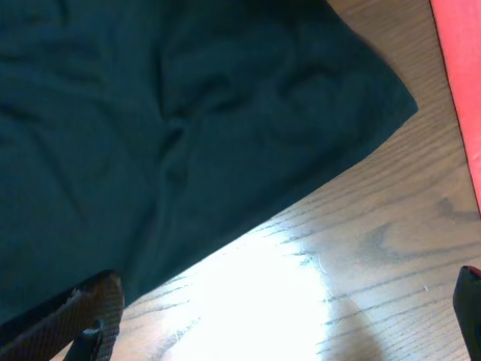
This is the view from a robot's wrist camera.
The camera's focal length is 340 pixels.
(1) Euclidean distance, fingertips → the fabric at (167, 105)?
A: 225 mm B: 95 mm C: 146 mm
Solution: A
